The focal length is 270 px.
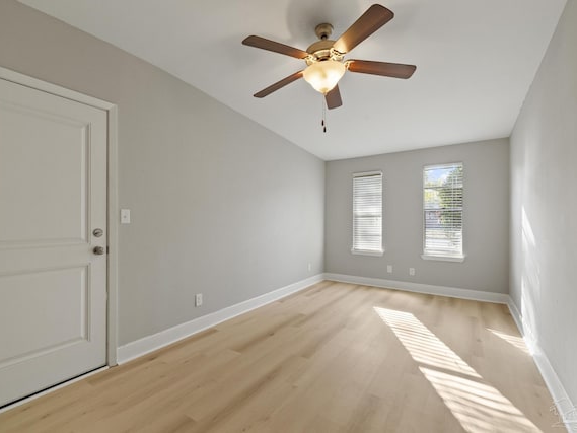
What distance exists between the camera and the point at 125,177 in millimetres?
2311

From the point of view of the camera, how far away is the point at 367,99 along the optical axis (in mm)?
3091

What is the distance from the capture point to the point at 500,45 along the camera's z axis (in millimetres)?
2179

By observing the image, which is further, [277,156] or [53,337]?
[277,156]

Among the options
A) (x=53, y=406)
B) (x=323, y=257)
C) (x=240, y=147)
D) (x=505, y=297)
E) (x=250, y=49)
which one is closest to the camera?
(x=53, y=406)

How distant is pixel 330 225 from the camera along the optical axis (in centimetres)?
579

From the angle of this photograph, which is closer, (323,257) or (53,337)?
(53,337)

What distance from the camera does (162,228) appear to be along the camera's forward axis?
260 cm

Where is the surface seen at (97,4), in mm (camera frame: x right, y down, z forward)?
(-1271, -1410, 1788)

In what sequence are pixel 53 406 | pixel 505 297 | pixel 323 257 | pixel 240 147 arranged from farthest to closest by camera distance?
1. pixel 323 257
2. pixel 505 297
3. pixel 240 147
4. pixel 53 406

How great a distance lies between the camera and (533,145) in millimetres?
2659

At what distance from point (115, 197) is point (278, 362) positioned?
196 centimetres

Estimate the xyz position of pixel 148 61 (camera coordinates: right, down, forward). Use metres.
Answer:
(-1.27, -1.41, 2.45)

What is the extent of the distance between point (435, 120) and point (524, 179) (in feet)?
4.05

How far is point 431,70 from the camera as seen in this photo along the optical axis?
252cm

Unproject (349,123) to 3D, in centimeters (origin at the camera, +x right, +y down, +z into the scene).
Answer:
(83, -127, 376)

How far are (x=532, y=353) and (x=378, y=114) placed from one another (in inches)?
114

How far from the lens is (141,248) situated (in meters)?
2.42

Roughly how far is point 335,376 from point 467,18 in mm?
2757

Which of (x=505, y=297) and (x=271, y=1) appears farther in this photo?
(x=505, y=297)

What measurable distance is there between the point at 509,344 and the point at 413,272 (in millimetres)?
2145

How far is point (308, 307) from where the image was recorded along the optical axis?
3843mm

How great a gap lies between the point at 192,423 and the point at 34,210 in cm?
173
